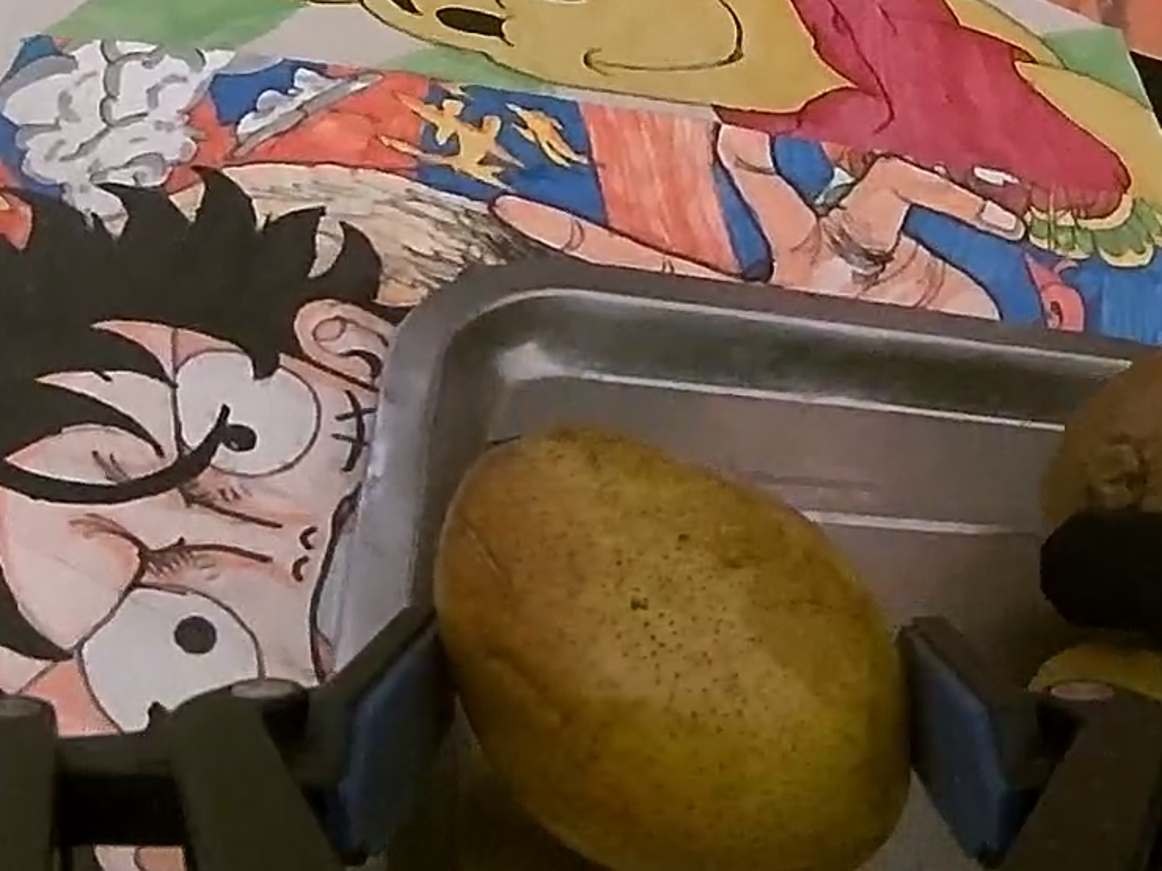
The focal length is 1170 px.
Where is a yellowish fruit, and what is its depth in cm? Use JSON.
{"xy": [676, 674], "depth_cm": 11.9}
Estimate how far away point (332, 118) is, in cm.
27.5
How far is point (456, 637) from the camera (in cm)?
13.2
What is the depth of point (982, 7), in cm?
47.8
